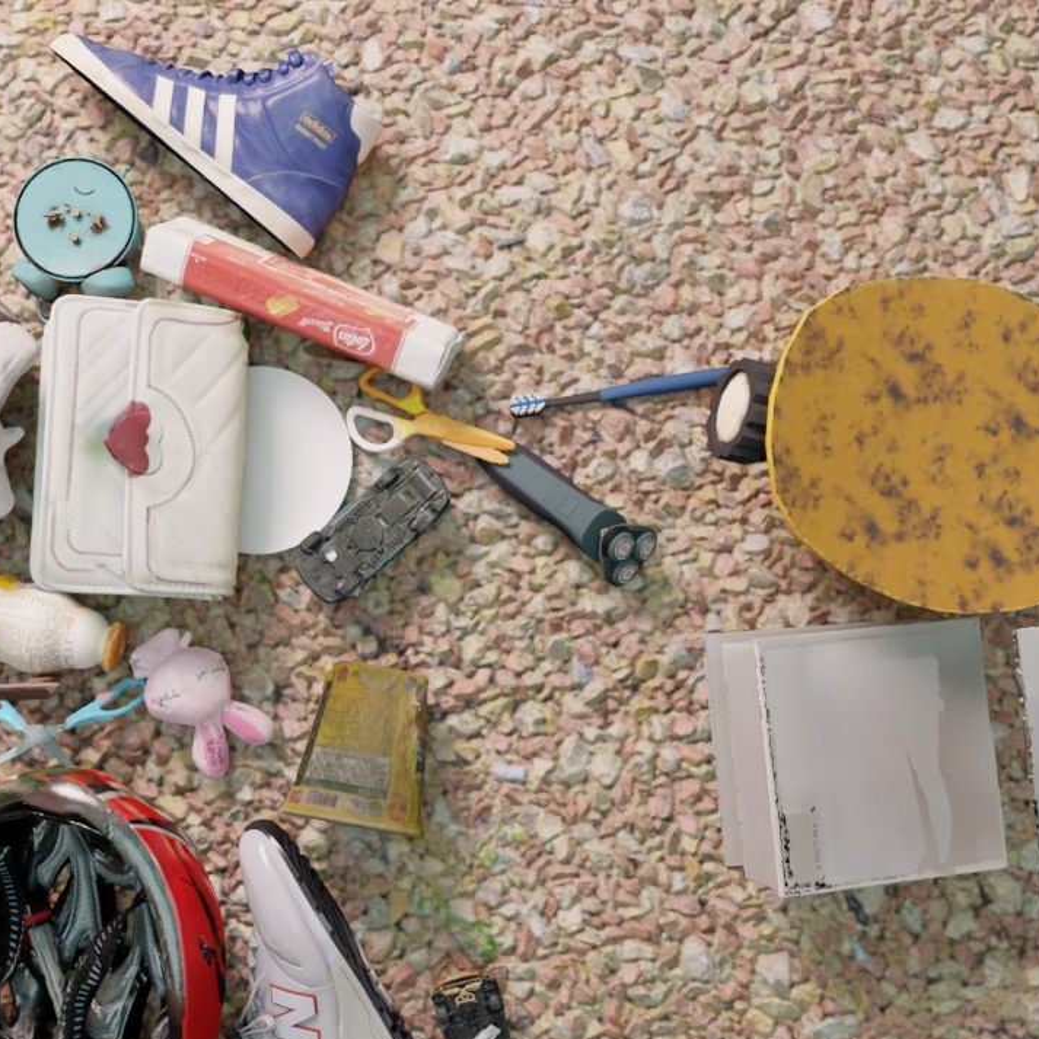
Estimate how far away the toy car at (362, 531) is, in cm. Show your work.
Endpoints: (307, 587), (436, 472)
Real size ≈ 12.0 cm
Apparent size = √((436 - 307)² + (587 - 472)²) = 173 px
Focal length ≈ 1340 px
Depth = focal length · real size / apparent size = 1340 · 12.0 / 173 = 92.9 cm
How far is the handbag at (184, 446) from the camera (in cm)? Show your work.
Endpoints: (138, 299), (138, 596)
Real size ≈ 20.0 cm
Apparent size = 596 - 299 = 297 px
Depth = focal length · real size / apparent size = 1340 · 20.0 / 297 = 90.2 cm
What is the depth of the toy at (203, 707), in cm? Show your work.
Endpoints: (134, 649), (228, 769)
Real size ≈ 10.6 cm
Apparent size = √((228 - 134)² + (769 - 649)²) = 152 px
Depth = focal length · real size / apparent size = 1340 · 10.6 / 152 = 93.4 cm
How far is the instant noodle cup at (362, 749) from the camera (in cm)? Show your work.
Endpoints: (353, 661), (353, 825)
Real size ≈ 11.2 cm
Apparent size = 825 - 661 = 164 px
Depth = focal length · real size / apparent size = 1340 · 11.2 / 164 = 91.5 cm
